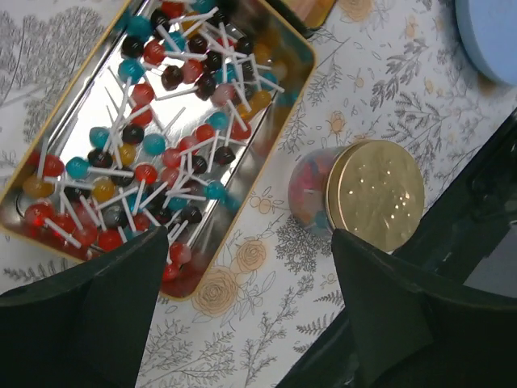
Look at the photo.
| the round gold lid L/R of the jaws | right |
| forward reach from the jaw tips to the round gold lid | 63 millimeters |
